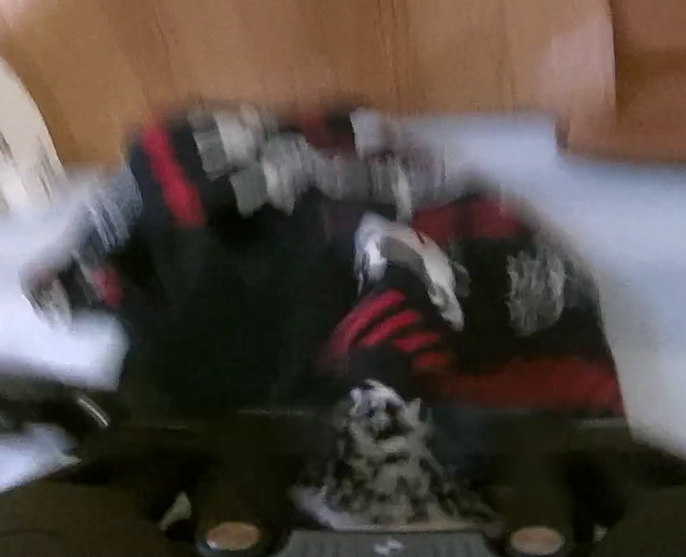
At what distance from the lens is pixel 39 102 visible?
2.001 ft

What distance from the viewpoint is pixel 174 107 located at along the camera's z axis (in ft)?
1.773

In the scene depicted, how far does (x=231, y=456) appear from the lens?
0.262 feet

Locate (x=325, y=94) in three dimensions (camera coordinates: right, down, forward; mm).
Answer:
(-20, -173, 465)

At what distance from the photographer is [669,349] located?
0.198m

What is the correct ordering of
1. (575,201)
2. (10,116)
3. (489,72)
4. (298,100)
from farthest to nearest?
(10,116), (298,100), (489,72), (575,201)

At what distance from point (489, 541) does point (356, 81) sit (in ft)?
1.454

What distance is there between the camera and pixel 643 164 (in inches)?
12.61

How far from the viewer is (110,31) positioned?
1.649ft

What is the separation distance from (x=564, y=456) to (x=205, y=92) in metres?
0.529

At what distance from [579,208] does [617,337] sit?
0.119m

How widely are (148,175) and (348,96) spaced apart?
8.24 inches

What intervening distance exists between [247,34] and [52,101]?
13.51 inches

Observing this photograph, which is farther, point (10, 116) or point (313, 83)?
point (10, 116)

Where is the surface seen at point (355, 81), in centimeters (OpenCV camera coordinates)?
(0.8, -17.9, 44.6)

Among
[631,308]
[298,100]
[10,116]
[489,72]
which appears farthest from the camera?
[10,116]

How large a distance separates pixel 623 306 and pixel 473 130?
0.796 feet

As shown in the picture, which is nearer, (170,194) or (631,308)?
(631,308)

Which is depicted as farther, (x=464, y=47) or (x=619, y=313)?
(x=464, y=47)

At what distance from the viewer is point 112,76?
54.2 centimetres

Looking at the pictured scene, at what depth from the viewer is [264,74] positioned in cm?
47.7

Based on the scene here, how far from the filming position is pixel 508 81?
382 millimetres

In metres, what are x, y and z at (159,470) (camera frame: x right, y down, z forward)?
(-0.030, 0.030, 0.075)
